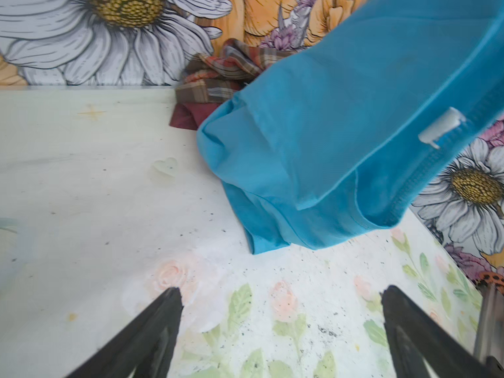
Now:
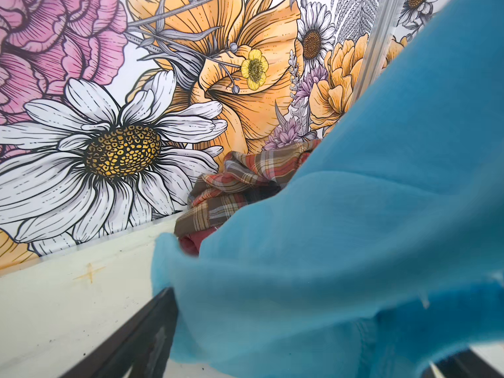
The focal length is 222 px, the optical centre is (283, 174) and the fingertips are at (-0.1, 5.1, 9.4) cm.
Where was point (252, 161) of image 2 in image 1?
[255, 53]
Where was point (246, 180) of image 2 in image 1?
[247, 69]
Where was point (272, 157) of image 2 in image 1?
[275, 54]
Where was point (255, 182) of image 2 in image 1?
[255, 74]
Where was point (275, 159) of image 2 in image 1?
[277, 57]
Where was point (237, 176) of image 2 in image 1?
[239, 62]
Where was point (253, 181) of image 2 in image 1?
[253, 71]
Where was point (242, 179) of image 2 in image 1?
[244, 67]
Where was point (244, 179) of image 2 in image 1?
[246, 68]
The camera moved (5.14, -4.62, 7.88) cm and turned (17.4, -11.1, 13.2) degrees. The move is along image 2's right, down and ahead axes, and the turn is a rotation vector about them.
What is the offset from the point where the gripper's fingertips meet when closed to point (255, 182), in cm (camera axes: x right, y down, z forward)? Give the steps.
Same point in image 1: (255, 74)
Lens distortion: small, but non-square pixels can throw off triangulation
Estimated depth: about 34.7 cm
Right of the camera = (x - centre x) * depth / focal length = (255 - 283) * 34.7 / 222 = -4.4 cm
Down from the camera = (y - centre y) * depth / focal length = (182 - 174) * 34.7 / 222 = 1.3 cm
Offset = (right, down, depth) - fingertips = (-4.4, 1.3, 34.7) - (-0.1, 5.1, 9.4) = (-4.3, -3.8, 25.3) cm
Between the fingers? no
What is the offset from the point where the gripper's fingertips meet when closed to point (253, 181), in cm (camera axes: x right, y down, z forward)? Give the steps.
Same point in image 1: (253, 71)
Lens distortion: small, but non-square pixels can throw off triangulation
Estimated depth: about 34.5 cm
Right of the camera = (x - centre x) * depth / focal length = (253 - 283) * 34.5 / 222 = -4.7 cm
Down from the camera = (y - centre y) * depth / focal length = (181 - 174) * 34.5 / 222 = 1.1 cm
Offset = (right, down, depth) - fingertips = (-4.7, 1.1, 34.5) - (-0.1, 5.1, 9.4) = (-4.6, -4.0, 25.1) cm
Between the fingers? no
